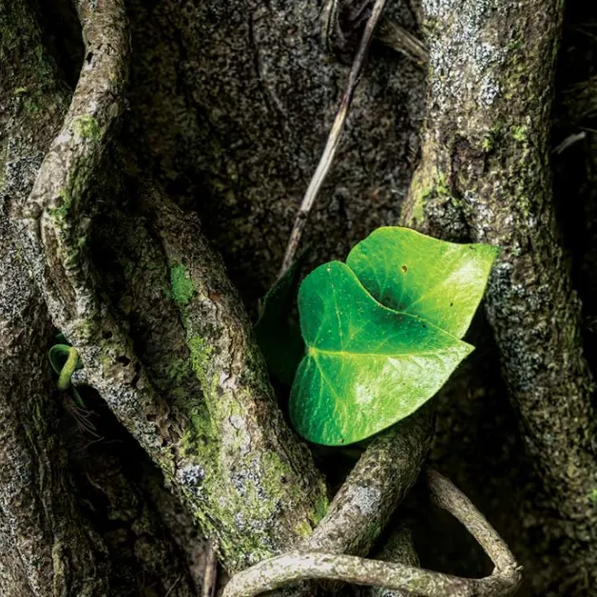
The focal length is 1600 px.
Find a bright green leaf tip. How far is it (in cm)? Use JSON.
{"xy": [383, 332], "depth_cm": 35.8}
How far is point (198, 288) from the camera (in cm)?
37.1
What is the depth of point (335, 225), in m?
0.430
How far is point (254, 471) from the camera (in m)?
0.364
